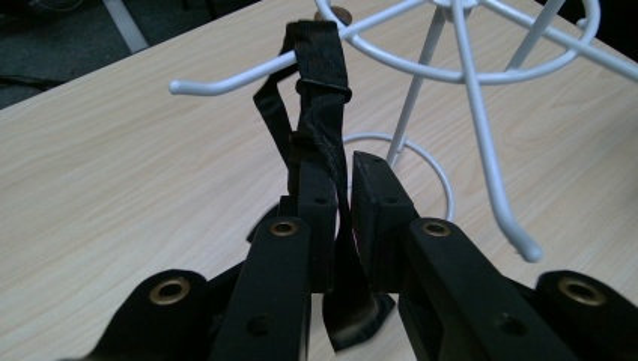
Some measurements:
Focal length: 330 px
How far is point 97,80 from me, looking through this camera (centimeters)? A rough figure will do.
36 cm
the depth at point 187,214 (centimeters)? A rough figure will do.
29 cm
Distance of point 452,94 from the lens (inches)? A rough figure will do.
14 in
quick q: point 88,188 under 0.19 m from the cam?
no
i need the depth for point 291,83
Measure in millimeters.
362 mm
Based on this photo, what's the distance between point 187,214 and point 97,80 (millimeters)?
208 mm
